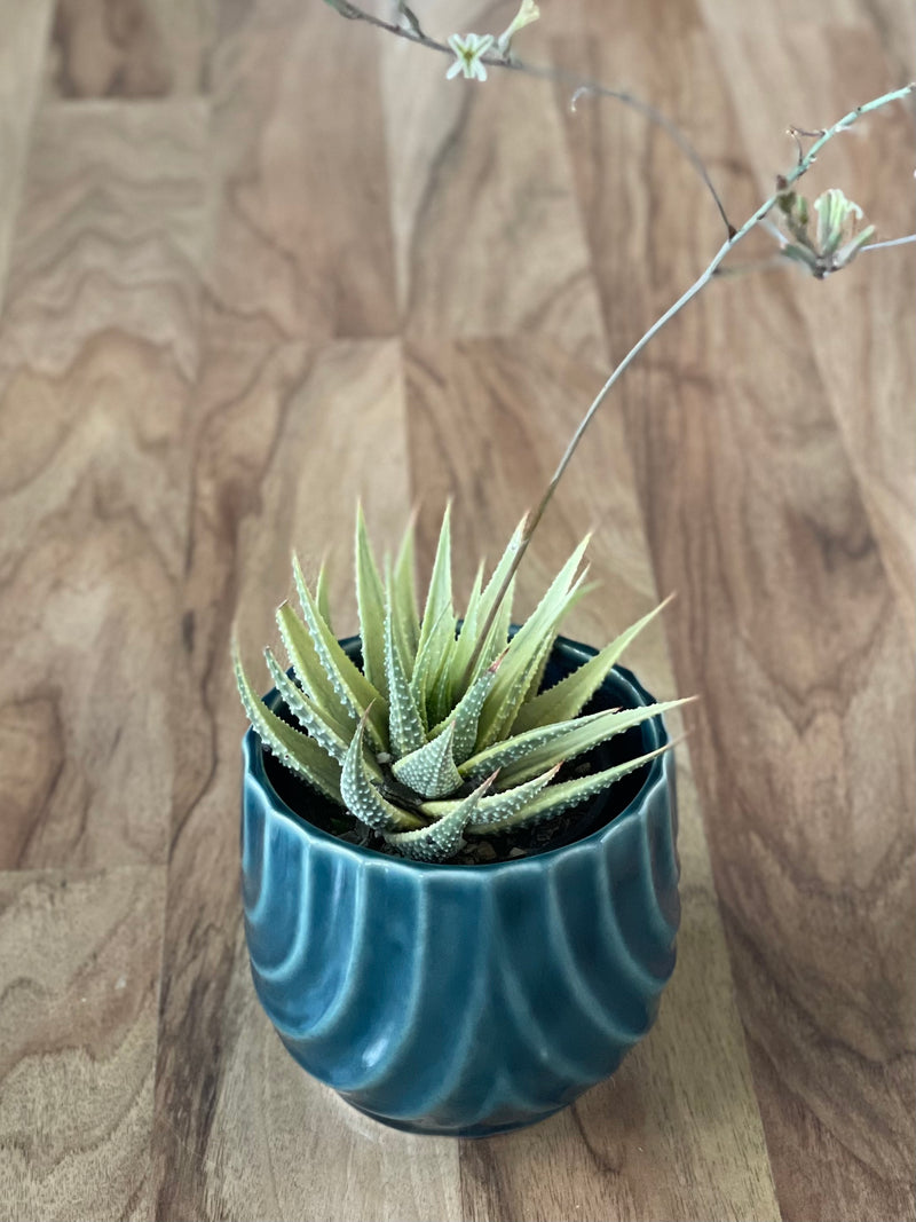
Question: Is it more than 21cm from the camera to the teal ceramic pot at (465, 946)? True or false?
Answer: True

Question: Depth of the pot rim from the viewer? (in centimetres)
Answer: Depth: 46.2cm.

Question: Compute the norm of the vector from the pot rim at (462, 872) to the small white flower at (827, 231). (in centimetres)
Answer: Just about 14.7cm.

Question: Say how far point (145, 733) is from the rosette of leaves at (440, 701). (in centimetres)
Answer: They're about 16.2cm apart.

Question: If I drew a straight line from the teal ceramic pot at (465, 946) to the haworthia leaf at (557, 742), how long would it be? (in centimetres)
Answer: ~5.1cm

